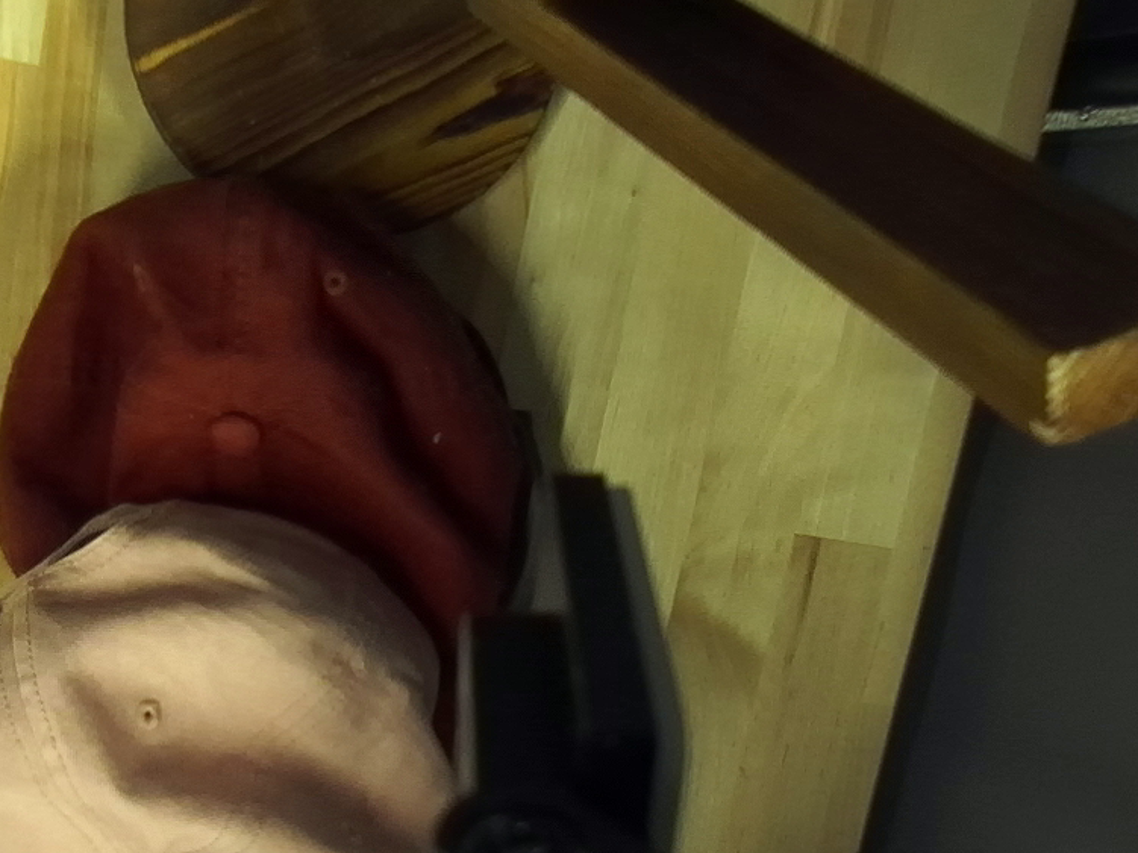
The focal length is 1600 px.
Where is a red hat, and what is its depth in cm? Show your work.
Position in the image: (252, 371)
Edges: (17, 354), (519, 448)
Apparent size = sqrt((519 - 17)^2 + (448 - 354)^2) = 511 px
True size: about 16.8 cm
Distance from the camera = focal length * true size / apparent size = 1600 * 16.8 / 511 = 52.6 cm
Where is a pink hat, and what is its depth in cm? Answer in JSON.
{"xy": [181, 781], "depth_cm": 46.0}
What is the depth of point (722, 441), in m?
0.646
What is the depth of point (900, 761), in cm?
70.3
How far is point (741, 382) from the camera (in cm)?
64.1
